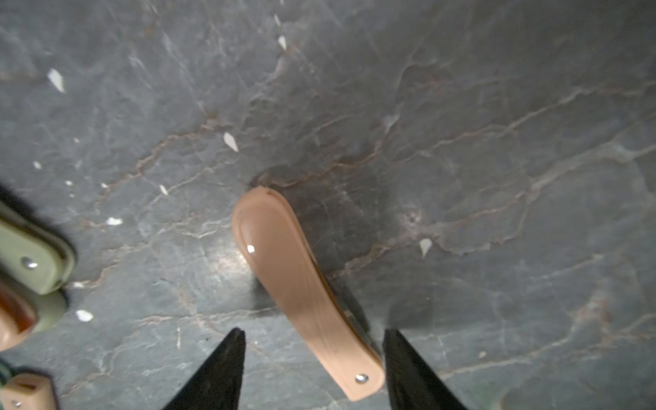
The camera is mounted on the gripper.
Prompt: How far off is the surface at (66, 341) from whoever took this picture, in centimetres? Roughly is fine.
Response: 11 centimetres

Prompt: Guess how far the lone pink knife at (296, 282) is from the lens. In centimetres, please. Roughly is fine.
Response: 9 centimetres

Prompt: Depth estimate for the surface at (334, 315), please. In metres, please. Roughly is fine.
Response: 0.09 metres

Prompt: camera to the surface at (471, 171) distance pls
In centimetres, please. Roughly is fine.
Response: 8 centimetres

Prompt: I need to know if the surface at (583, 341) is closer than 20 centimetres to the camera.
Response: yes

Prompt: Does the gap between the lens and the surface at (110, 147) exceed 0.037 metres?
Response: yes

